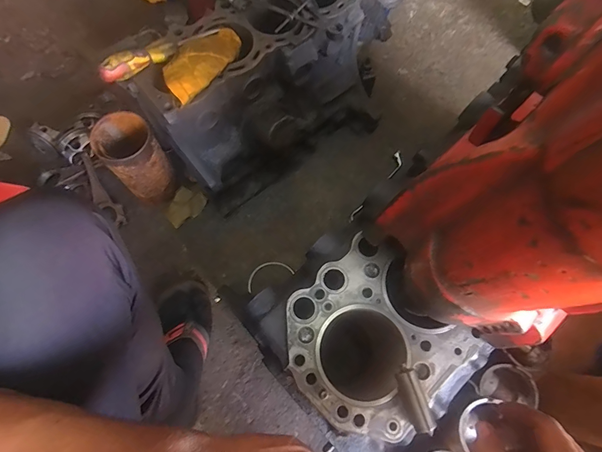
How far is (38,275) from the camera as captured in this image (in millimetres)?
279

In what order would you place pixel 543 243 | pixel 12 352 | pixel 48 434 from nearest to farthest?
pixel 543 243 → pixel 48 434 → pixel 12 352

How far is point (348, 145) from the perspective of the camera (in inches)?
31.93

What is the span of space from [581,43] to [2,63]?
1.180m

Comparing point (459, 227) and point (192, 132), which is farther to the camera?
point (192, 132)

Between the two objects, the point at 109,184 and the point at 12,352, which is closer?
the point at 12,352

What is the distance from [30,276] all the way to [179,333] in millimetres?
380

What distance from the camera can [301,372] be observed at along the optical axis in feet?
1.247

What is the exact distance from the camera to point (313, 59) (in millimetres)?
614

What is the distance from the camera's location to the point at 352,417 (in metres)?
0.369

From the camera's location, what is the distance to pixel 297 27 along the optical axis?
0.576 metres

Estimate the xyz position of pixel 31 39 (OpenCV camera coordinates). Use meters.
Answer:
(-0.687, -0.476, 0.890)

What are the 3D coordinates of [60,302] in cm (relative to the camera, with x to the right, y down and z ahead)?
(-20.0, 6.3, 29.2)

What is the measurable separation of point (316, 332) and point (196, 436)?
0.574 feet

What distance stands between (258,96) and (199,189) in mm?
248

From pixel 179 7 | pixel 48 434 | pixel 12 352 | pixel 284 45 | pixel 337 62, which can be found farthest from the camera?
pixel 179 7

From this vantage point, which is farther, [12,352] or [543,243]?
[12,352]

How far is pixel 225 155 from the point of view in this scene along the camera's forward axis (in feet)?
2.168

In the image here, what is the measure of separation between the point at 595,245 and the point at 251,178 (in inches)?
25.36

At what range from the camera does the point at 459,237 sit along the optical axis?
24.8cm

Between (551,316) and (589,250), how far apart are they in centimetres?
20.2

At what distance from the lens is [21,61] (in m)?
0.869

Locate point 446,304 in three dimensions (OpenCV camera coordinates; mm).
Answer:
(117, 63, 287)
